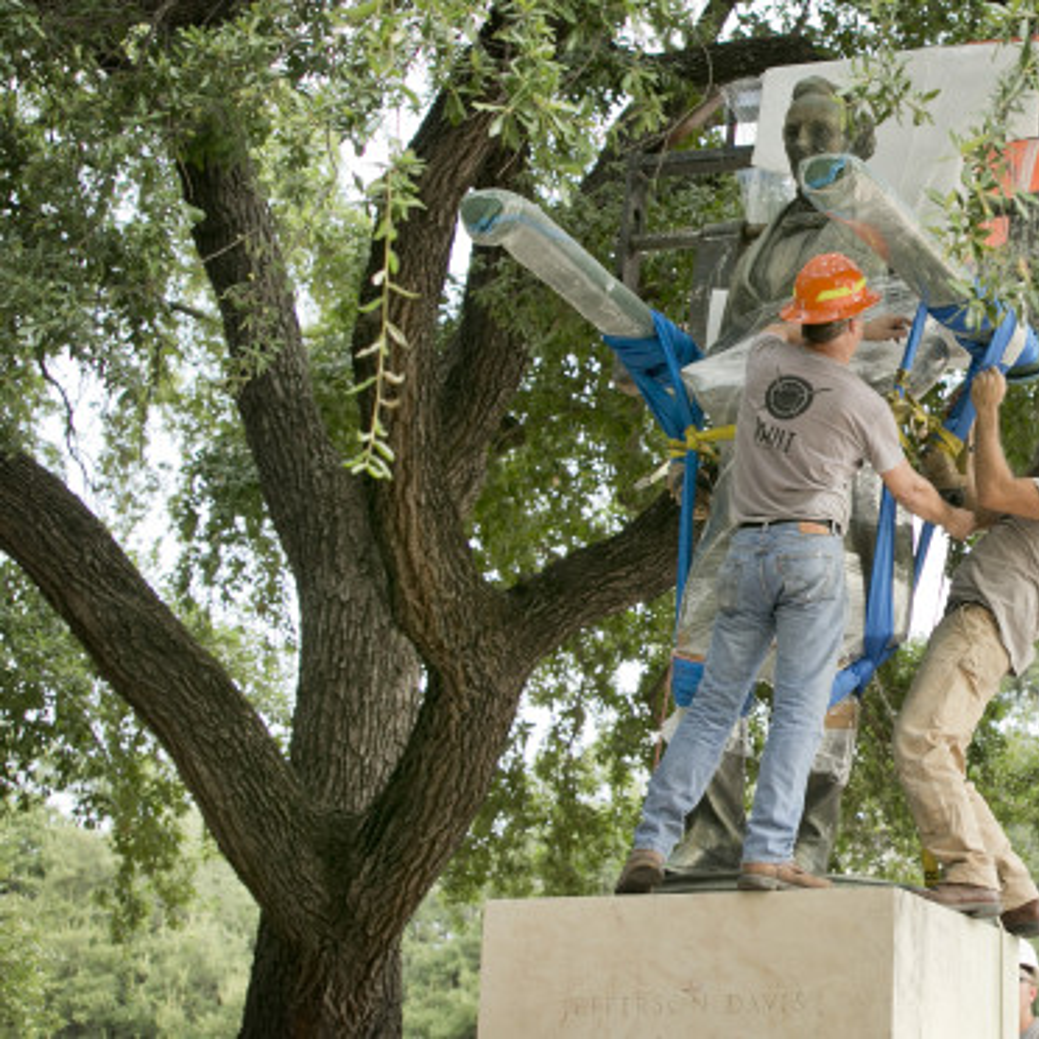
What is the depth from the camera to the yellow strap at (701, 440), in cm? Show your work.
Edge pixels: (668, 443), (734, 436)
True span across the line of sight ≈ 21.0 cm
Apparent span = √((734 − 668)² + (443 − 436)²) = 66 px
Focal length ≈ 3450 px
Depth = focal length × true span ÷ apparent span = 3450 × 21.0 ÷ 66 = 1097.7 cm
